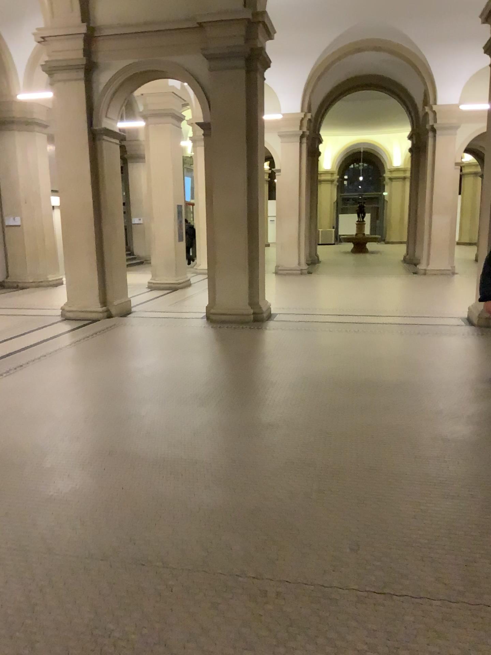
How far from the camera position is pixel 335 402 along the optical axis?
4.89 meters

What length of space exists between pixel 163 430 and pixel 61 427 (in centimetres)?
84

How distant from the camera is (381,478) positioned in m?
3.48

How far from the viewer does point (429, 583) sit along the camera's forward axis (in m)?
2.49

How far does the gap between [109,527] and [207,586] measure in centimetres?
75

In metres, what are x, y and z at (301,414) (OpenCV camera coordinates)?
(0.49, 0.80, 4.62)

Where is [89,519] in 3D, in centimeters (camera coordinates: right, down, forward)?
(-87, 112, 305)

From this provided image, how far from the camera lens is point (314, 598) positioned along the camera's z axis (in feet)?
7.86

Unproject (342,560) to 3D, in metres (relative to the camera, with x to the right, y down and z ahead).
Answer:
(0.48, 1.17, 2.66)

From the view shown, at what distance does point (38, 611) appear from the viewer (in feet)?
7.63

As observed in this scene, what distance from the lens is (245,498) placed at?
3264 millimetres

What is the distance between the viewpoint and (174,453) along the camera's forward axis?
3916mm

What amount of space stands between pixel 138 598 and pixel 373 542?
1.20 m

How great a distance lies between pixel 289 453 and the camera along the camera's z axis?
12.8 ft

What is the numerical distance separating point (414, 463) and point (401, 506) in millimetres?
607

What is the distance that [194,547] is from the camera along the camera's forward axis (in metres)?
2.78
